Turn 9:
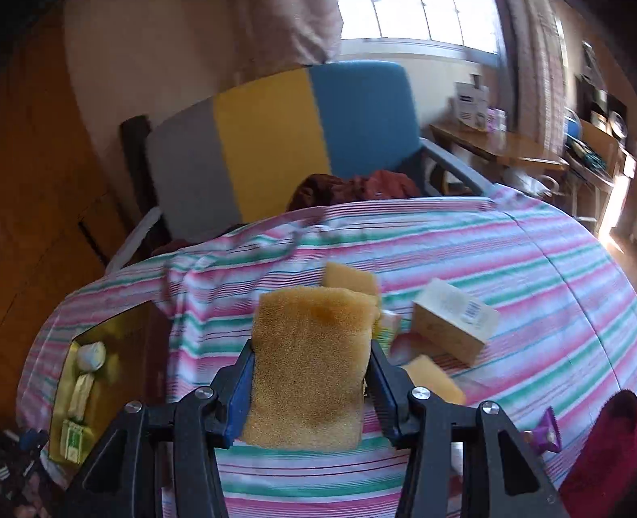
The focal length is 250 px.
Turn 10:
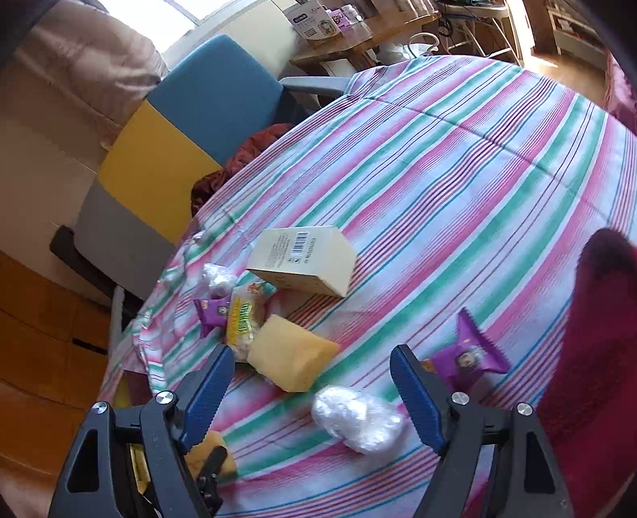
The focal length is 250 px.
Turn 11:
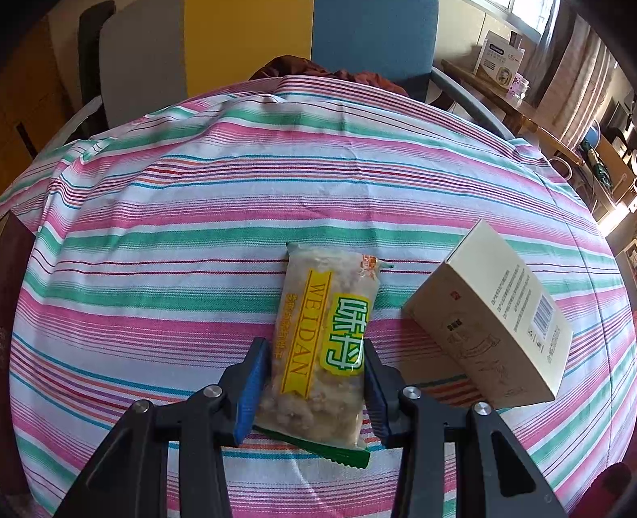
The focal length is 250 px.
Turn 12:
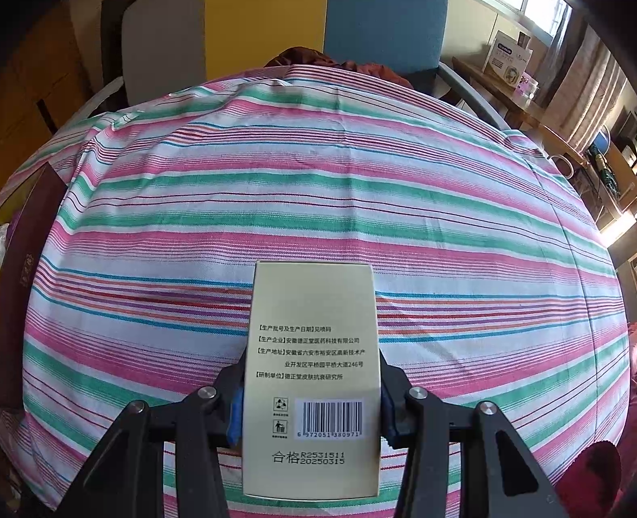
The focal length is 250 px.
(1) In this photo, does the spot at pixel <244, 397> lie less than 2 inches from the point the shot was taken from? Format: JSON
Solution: {"value": false}
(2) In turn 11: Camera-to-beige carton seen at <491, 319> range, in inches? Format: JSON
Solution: {"value_in": 3.4}
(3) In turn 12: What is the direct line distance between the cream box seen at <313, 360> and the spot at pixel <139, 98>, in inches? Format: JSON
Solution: {"value_in": 43.2}
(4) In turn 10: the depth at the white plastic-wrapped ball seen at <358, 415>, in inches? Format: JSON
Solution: {"value_in": 5.6}
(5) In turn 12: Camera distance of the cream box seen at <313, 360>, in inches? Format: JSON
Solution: {"value_in": 3.4}
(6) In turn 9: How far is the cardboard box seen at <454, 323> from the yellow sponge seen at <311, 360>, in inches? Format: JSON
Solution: {"value_in": 7.8}
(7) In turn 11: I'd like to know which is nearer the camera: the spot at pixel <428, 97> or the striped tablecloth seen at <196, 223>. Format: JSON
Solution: {"value": "striped tablecloth seen at <196, 223>"}
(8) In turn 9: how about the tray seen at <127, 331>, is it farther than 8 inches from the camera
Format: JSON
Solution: {"value": true}
